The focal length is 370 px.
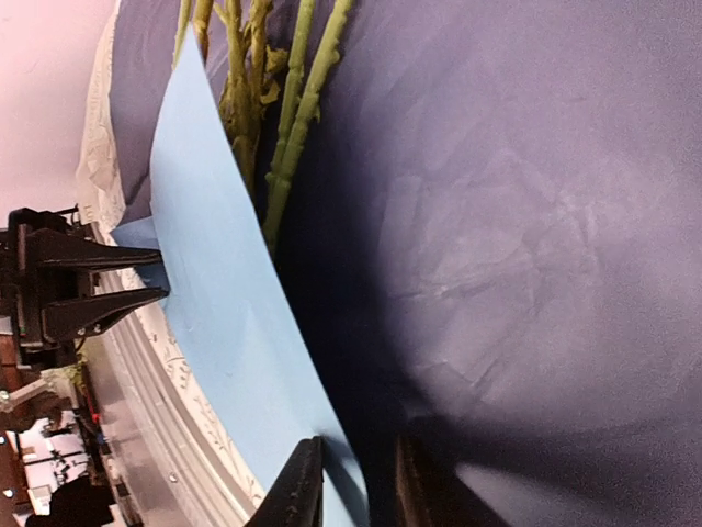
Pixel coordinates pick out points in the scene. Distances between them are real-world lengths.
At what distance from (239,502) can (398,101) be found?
0.699 feet

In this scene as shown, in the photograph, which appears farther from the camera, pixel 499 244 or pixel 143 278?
pixel 143 278

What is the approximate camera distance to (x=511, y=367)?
7.5 cm

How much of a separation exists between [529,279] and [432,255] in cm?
2.4

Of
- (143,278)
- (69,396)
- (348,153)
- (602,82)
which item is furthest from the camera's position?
(69,396)

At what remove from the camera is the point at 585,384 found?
0.064 metres

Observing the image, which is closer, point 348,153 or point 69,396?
point 348,153

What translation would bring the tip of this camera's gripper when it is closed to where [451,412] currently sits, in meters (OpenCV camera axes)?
(0.023, -0.015, -0.008)

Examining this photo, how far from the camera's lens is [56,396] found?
1.046 meters

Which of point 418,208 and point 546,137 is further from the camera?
point 418,208

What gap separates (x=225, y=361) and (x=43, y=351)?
14.0cm

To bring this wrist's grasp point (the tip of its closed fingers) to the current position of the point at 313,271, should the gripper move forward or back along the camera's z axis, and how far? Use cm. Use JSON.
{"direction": "forward", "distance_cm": 2.3}

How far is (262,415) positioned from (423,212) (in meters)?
0.096

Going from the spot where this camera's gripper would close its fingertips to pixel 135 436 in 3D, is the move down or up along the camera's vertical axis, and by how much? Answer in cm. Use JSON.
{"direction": "down", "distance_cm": 15.0}

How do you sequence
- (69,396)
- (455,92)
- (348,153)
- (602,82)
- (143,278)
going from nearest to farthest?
(602,82) → (455,92) → (348,153) → (143,278) → (69,396)

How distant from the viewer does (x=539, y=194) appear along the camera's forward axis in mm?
69

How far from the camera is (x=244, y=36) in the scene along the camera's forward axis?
11.9cm

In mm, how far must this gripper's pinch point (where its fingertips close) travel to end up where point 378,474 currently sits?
18

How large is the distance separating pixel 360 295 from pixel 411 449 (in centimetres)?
4.4

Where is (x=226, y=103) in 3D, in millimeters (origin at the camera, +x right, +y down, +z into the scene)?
(-51, -64, 137)

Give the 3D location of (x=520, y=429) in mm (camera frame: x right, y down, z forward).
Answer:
(38, 38, 73)

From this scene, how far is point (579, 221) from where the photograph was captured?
2.51 inches

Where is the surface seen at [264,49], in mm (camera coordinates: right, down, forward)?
(-32, -77, 118)

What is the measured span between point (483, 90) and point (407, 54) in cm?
2.5

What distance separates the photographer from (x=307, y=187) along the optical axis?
11.6 cm

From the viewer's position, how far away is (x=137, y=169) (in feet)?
0.792

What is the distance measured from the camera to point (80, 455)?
2.511m
